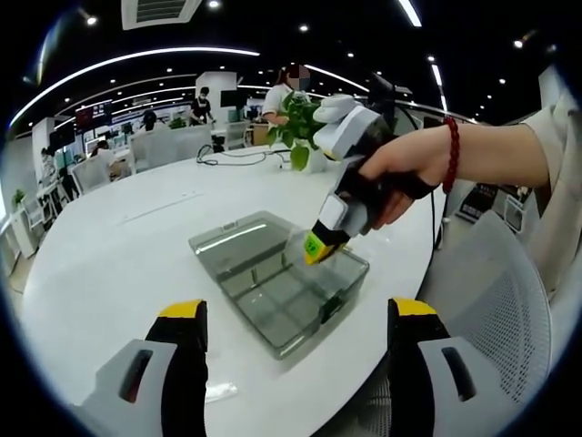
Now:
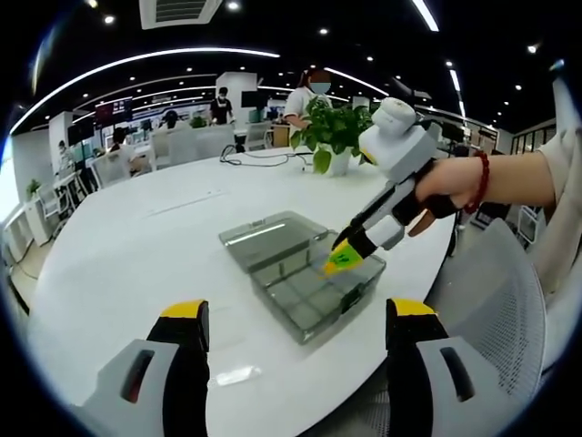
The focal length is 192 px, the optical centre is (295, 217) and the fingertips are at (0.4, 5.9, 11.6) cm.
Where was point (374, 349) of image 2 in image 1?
[359, 360]
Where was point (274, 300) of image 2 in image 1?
[244, 313]
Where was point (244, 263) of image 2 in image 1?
[213, 271]
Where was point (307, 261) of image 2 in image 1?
[283, 265]
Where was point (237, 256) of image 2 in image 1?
[207, 263]
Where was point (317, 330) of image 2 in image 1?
[295, 344]
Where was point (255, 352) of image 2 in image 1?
[231, 368]
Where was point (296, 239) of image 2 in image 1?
[270, 242]
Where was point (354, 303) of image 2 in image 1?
[335, 311]
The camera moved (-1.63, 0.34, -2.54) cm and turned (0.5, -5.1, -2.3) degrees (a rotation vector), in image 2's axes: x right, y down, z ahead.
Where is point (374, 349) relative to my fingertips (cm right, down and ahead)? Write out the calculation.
Same point in image 1: (359, 360)
Lens distortion: too large to triangulate
Depth by eye ≈ 17.8 cm
Right of the camera ≈ 9.5 cm
Down from the camera ≈ 15.9 cm
Offset = (right, down, depth) - fingertips = (9.5, 15.9, 17.8) - (0.4, 5.9, 11.6) = (9.1, 10.0, 6.2) cm
Between the fingers? no
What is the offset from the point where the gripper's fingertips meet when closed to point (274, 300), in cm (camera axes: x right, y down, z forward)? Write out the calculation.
Same point in image 1: (244, 313)
Lens distortion: too large to triangulate
Depth by eye ≈ 19.7 cm
Right of the camera ≈ -2.4 cm
Down from the camera ≈ 9.2 cm
Offset = (right, down, depth) - fingertips = (-2.4, 9.2, 19.7) - (0.4, 5.9, 11.6) = (-2.8, 3.3, 8.1) cm
Between the fingers? no
